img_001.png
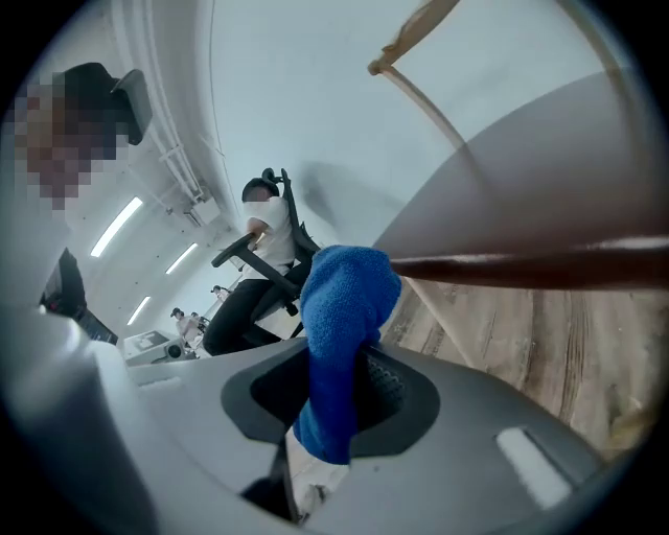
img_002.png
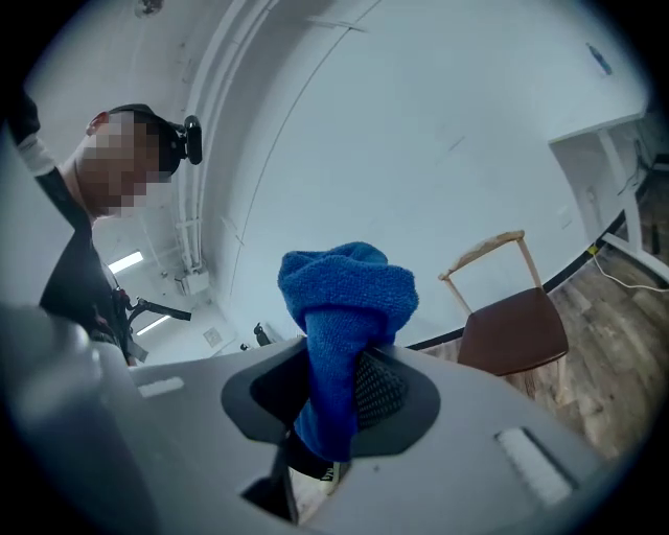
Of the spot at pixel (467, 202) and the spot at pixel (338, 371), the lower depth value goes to the spot at pixel (338, 371).
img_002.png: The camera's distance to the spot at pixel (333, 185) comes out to 101.6 centimetres.
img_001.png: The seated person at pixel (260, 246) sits 80.2 centimetres from the camera.
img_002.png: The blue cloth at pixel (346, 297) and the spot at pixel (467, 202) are 98.5 centimetres apart.
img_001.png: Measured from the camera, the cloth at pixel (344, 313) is 9.0 centimetres away.
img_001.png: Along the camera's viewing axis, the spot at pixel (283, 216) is 82.4 centimetres out.
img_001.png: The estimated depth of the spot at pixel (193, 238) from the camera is 337.7 centimetres.
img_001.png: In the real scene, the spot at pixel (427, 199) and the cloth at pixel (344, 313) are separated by 19.1 centimetres, point to point.
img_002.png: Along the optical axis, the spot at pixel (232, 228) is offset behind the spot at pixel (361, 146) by 102.7 centimetres.
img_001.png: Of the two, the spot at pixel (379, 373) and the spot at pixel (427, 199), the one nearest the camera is the spot at pixel (379, 373).
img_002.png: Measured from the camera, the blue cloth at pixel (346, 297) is 8.0 centimetres away.
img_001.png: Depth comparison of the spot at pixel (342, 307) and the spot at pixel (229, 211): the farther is the spot at pixel (229, 211).
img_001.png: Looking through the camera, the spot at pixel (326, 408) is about 8.5 centimetres away.
